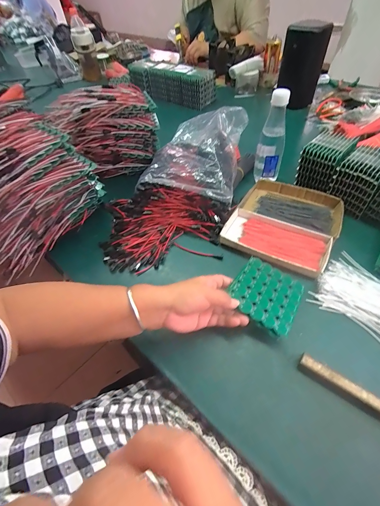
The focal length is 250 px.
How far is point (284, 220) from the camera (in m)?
0.478
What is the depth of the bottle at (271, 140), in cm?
52.9
